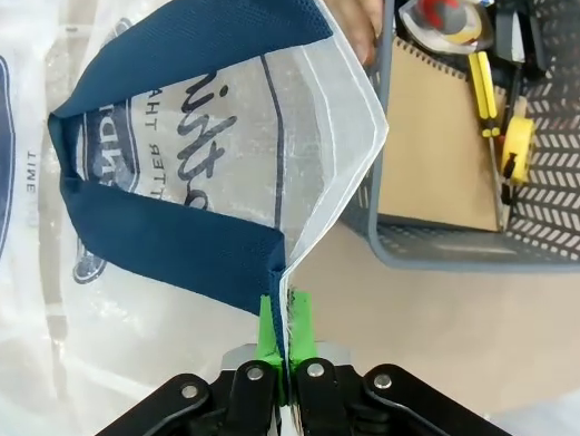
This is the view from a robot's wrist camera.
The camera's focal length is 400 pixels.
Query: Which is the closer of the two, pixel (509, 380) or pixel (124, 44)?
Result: pixel (124, 44)
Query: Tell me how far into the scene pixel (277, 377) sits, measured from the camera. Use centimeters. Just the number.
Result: 10.4
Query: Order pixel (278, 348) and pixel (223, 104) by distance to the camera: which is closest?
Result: pixel (278, 348)
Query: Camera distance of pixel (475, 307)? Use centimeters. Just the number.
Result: 39.6
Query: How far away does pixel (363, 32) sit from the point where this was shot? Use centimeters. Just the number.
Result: 24.0
